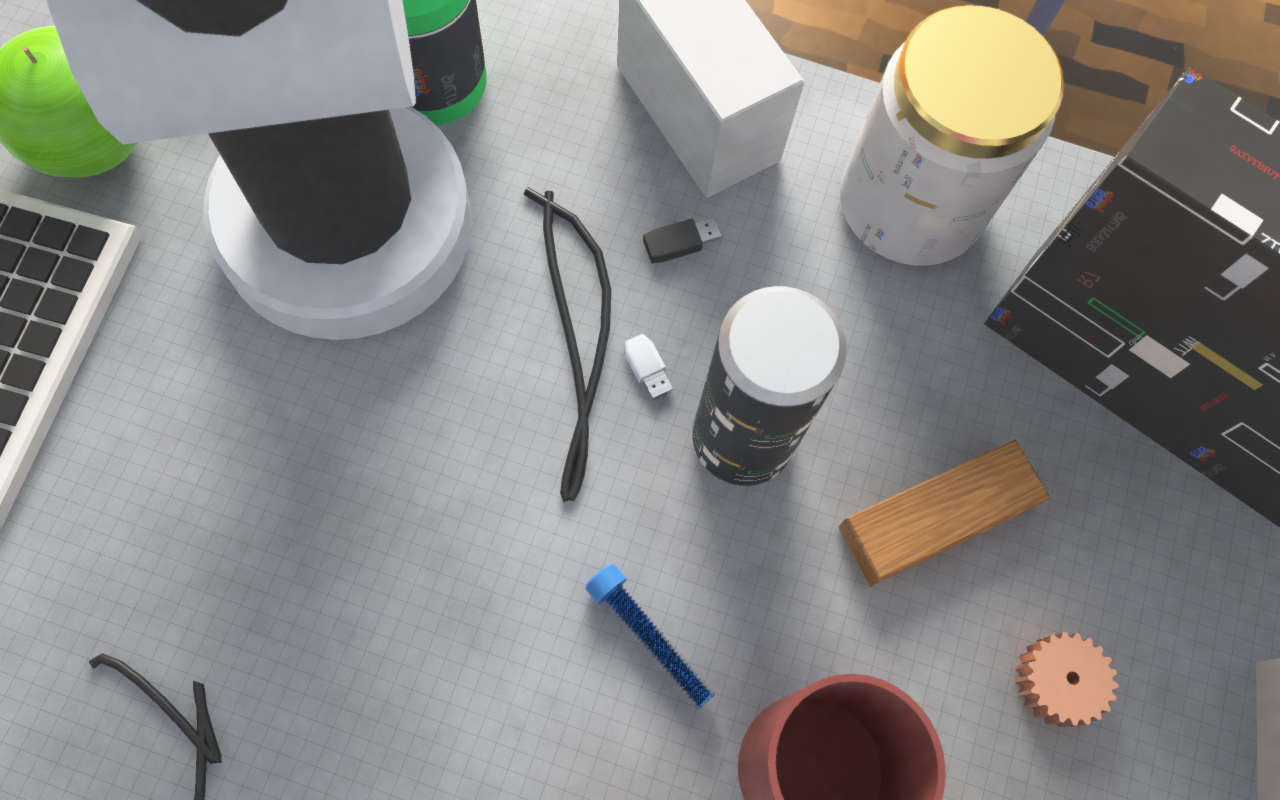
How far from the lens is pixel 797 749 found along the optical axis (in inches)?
20.80

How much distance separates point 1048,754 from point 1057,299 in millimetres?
220

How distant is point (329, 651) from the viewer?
1.766 ft

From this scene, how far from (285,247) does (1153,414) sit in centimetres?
45.0

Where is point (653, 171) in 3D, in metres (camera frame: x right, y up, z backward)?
(0.008, 0.130, -0.633)

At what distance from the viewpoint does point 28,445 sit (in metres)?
0.553

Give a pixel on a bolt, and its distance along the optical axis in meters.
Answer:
(645, 631), 0.534 meters

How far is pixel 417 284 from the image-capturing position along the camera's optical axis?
0.569 meters

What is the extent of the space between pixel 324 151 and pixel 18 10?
0.310m

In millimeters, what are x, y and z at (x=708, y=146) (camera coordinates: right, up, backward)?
(36, 133, -587)

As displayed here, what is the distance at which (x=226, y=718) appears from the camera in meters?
0.526

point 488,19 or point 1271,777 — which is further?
point 488,19

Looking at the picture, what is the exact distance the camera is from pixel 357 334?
583mm

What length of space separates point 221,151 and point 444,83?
152 millimetres

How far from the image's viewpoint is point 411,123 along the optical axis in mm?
597

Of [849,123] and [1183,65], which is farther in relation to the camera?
[1183,65]

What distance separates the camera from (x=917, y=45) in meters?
0.520

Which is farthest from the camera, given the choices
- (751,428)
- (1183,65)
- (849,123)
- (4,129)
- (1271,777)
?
(1183,65)
